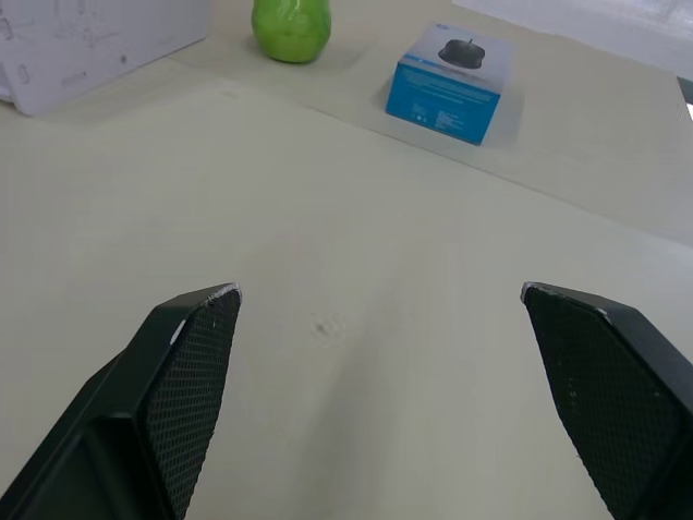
Where along the depth axis is point (578, 304), counting from the camera?
A) 14.9 centimeters B) 7.9 centimeters C) 4.2 centimeters D) 2.2 centimeters
-> B
By what amount is point (478, 48) deeper than point (178, 388)?
A) 30.0 centimeters B) 61.6 centimeters C) 126.8 centimeters D) 260.9 centimeters
-> A
What's nearer the camera in this picture, point (494, 76) or point (372, 468)?
A) point (372, 468) B) point (494, 76)
-> A
